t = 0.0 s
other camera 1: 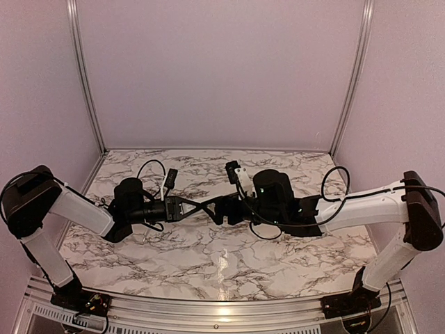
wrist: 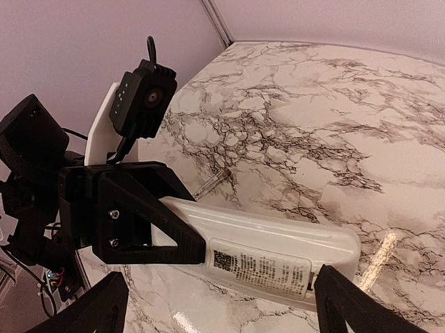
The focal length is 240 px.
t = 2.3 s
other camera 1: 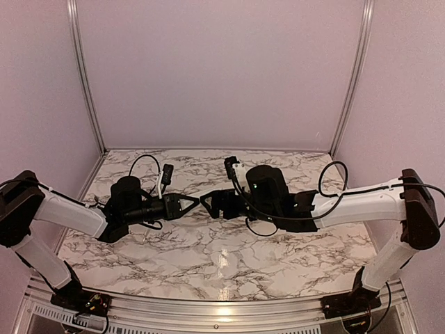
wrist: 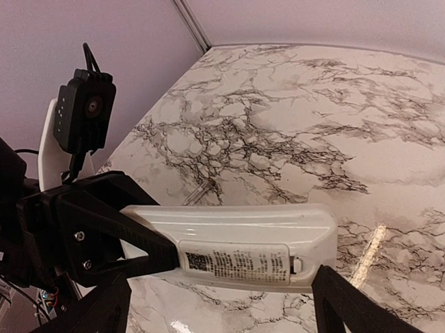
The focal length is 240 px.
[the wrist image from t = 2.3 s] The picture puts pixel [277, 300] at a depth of 23.1 cm.
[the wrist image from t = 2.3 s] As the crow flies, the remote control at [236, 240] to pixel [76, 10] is 65.5 cm.
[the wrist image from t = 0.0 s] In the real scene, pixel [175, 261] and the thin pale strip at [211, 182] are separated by 24.5 cm, point to point.
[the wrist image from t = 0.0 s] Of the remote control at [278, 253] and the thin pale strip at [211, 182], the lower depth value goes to the remote control.
